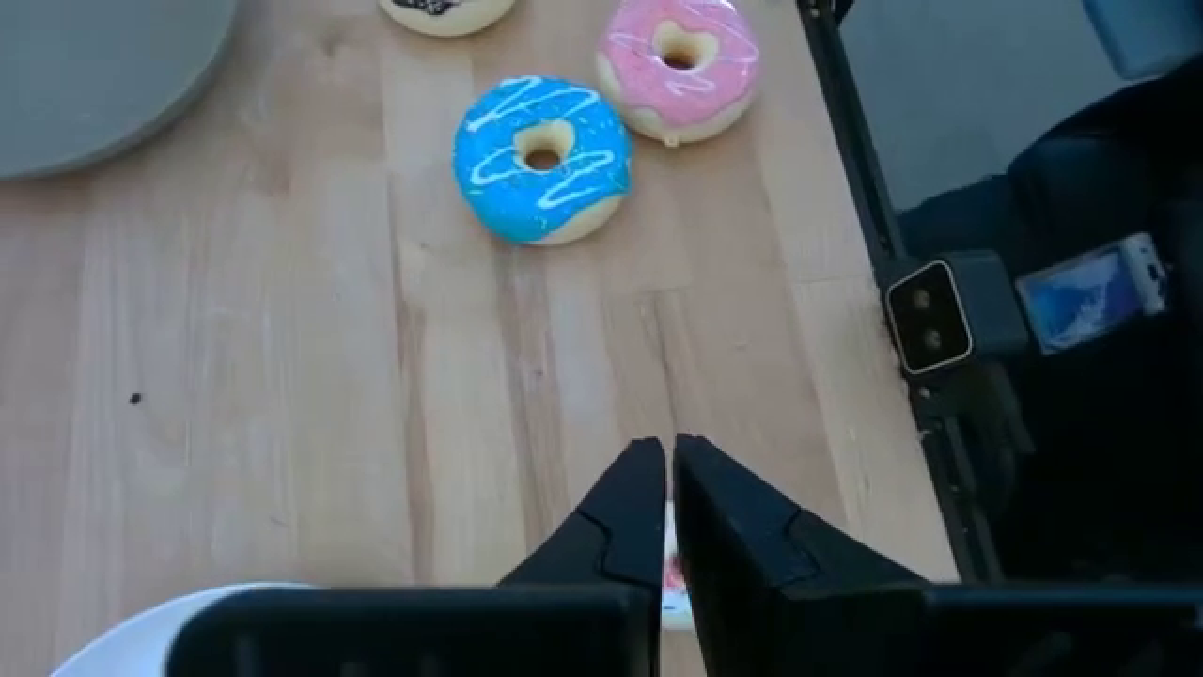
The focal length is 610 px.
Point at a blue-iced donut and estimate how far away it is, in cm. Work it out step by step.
Pixel: (540, 113)
Opposite edges: (453, 160), (628, 160)
Span in the image = 628 - 453 = 175 px
Real span ≈ 7.9 cm
Depth = focal length * real span / span in the image = 610 * 7.9 / 175 = 27.5 cm
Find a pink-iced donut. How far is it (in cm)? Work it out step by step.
Pixel: (679, 55)
Opposite edges: (600, 73), (758, 73)
Span in the image = 758 - 600 = 158 px
Real span ≈ 7.7 cm
Depth = focal length * real span / span in the image = 610 * 7.7 / 158 = 29.7 cm
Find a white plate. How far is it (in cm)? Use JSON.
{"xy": [136, 645], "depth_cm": 22.7}
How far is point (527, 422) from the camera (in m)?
0.27
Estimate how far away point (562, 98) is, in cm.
28.4
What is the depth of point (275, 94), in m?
0.31
